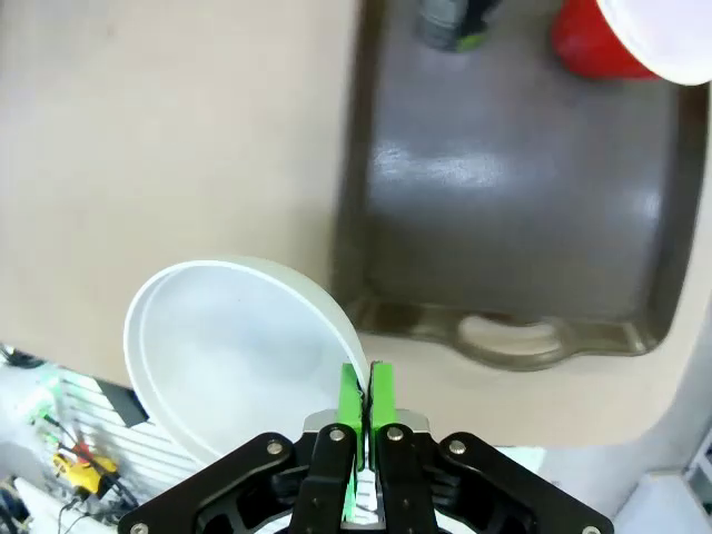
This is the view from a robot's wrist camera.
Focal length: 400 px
Can you measure the tray near (x=511, y=200) to the spot at (x=617, y=348)? [mm]
about 155 millimeters
Can you measure the spot at (x=389, y=218) to the spot at (x=162, y=151)? [mm]
about 192 millimeters
Can you measure the spot at (x=88, y=345) to the spot at (x=189, y=275)? [mm]
about 314 millimeters
Can you measure the spot at (x=415, y=453) to the spot at (x=98, y=119)? [mm]
about 363 millimeters
For this image, is the tray near (x=511, y=200) less than 200 millimeters away from the camera?
no
